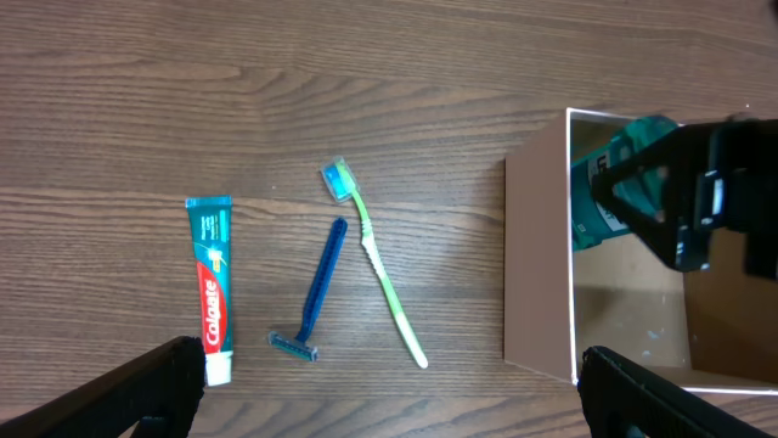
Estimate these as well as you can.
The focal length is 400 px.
How far sideways must you move the gripper to be aligned with the toothpaste tube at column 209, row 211? In millimetres, please.

Left 145 mm

The green toothbrush: nearer than 600 mm to the end effector's fingertips? Write 1 for yes and 0 for no.

1

What is the remaining forward travel for the fingers to reach the toothpaste tube? In millimetres, please.

217 mm

